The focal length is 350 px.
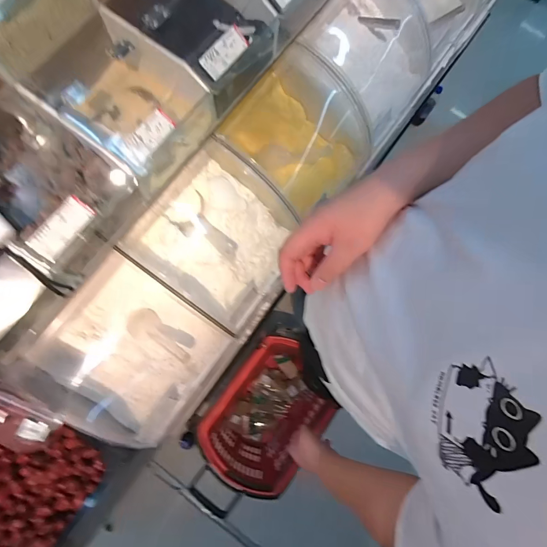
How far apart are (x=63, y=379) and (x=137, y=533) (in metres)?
1.125

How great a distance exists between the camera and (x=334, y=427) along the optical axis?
89.4 cm

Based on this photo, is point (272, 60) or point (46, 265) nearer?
point (46, 265)

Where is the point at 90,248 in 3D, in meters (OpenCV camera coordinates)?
(-0.332, -0.046, 0.622)

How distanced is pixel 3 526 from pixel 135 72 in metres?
0.851

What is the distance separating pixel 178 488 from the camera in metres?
1.403

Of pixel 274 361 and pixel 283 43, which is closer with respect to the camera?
pixel 283 43

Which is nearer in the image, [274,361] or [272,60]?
[272,60]

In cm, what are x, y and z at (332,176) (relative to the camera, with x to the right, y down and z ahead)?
(16.3, -27.3, 98.6)

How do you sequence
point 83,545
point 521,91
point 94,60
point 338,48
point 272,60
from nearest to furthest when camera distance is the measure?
point 521,91 → point 94,60 → point 272,60 → point 338,48 → point 83,545

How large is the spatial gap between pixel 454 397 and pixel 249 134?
934mm

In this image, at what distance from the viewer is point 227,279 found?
81.9cm

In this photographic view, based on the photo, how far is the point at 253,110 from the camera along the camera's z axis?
3.183ft

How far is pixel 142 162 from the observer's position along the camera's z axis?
560mm

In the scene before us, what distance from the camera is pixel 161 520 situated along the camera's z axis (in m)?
1.498

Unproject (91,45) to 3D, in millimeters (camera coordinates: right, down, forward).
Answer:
(-333, -417, 626)

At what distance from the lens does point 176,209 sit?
30.44 inches

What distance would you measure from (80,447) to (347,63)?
1.040 m

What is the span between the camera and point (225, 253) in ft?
2.642

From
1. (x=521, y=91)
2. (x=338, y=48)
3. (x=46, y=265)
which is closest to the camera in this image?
(x=521, y=91)

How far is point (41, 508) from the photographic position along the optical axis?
0.612 meters

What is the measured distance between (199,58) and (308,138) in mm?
482

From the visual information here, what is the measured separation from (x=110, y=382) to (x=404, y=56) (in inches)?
43.44
